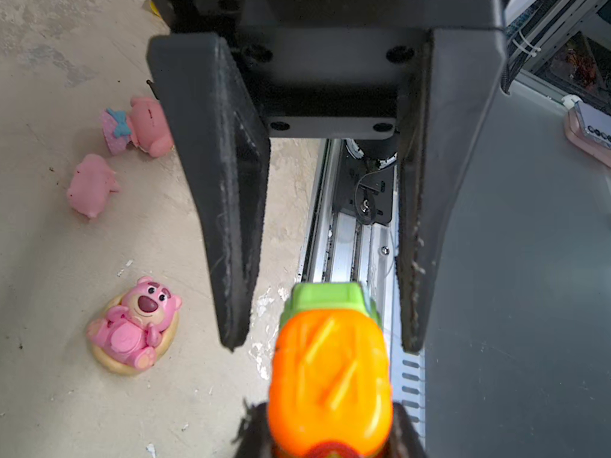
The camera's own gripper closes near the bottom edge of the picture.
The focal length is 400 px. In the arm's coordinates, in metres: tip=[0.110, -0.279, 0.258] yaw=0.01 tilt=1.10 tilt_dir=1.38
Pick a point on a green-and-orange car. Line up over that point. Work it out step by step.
Green-and-orange car: pixel (329, 383)
Where the gripper would land: (335, 428)
Error right in the picture: about -0.009 m
Error up in the picture: about 0.005 m
Picture right, in the arm's axes = (cos(yaw), sin(yaw)) = (cos(0.01), sin(0.01)) = (1.000, 0.010)
Picture up, in the arm's axes = (-sin(yaw), cos(yaw)) = (-0.010, 1.000)
Move = error right * picture right + error up * picture up = -0.009 * (1.000, 0.010) + 0.005 * (-0.010, 1.000) = (-0.009, 0.005) m
New position = tip + move = (0.110, -0.279) + (-0.009, 0.005) = (0.101, -0.274) m
Length of the move = sqrt((-0.009)^2 + 0.005^2) = 0.010 m
Already lined up (within 0.02 m)? 0.010 < 0.02, so yes
